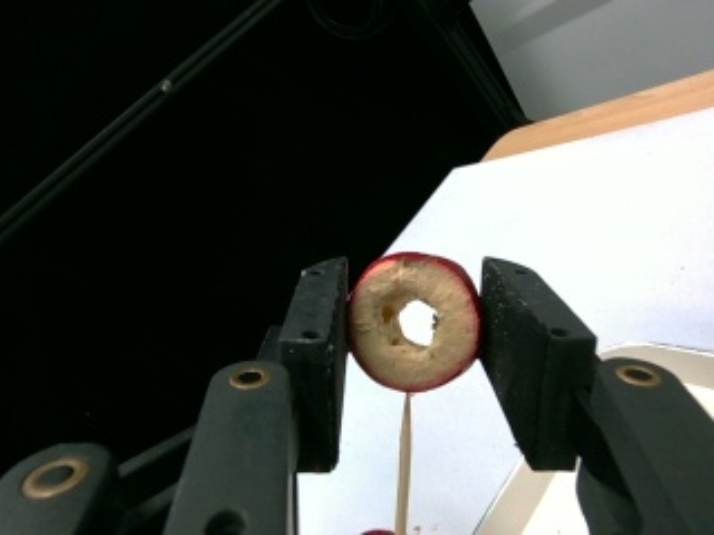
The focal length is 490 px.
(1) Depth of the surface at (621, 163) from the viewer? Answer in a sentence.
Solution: The photo places the surface at (621, 163) at a depth of 37.3 cm.
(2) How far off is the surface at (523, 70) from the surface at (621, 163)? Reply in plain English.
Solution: Straight-line distance, the surface at (621, 163) to the surface at (523, 70): 126.4 cm.
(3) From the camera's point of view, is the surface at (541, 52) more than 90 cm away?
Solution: yes
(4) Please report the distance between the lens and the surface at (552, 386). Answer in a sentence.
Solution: The surface at (552, 386) has a depth from the camera of 6.9 cm.
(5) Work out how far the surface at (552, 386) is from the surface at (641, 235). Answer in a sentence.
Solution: From the surface at (552, 386) to the surface at (641, 235) it is 28.2 cm.
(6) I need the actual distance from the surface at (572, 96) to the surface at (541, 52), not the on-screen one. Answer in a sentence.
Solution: The surface at (541, 52) lies at a distance from the surface at (572, 96) of about 16.3 cm.
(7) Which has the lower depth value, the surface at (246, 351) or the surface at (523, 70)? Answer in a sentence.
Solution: Looking at the surface at (246, 351) and the surface at (523, 70), what sits nearer the lens is the surface at (246, 351).
